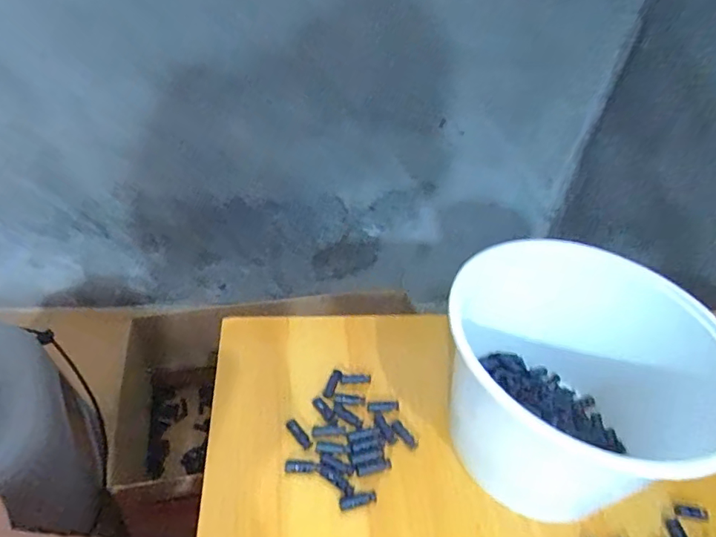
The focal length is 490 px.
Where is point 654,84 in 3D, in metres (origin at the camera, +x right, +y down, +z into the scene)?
(0.153, -0.095, 0.254)

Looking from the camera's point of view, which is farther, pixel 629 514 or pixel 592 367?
pixel 592 367

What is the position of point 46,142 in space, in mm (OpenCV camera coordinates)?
(-517, -209, 813)

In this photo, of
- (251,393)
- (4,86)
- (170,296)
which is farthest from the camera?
(170,296)

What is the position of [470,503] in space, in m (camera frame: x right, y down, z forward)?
(0.072, 0.152, 0.317)

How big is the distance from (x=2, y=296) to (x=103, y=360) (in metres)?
0.233

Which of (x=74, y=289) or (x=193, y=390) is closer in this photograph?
(x=193, y=390)

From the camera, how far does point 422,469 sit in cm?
32.9

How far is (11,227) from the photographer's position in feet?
2.972

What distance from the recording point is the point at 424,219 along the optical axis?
1.013 meters

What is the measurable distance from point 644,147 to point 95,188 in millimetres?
859

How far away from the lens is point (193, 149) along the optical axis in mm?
834

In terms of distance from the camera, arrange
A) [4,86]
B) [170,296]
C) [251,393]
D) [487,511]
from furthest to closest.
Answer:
1. [170,296]
2. [4,86]
3. [251,393]
4. [487,511]

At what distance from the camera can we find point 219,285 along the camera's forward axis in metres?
1.042

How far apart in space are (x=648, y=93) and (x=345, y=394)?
269 millimetres

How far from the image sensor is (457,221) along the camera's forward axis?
102.6cm

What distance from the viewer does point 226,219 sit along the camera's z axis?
947mm

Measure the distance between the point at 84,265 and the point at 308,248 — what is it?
443 mm

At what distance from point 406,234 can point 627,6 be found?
85.2 centimetres

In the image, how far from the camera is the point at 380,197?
0.936m

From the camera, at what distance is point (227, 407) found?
35.2cm

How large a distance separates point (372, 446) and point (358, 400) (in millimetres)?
38
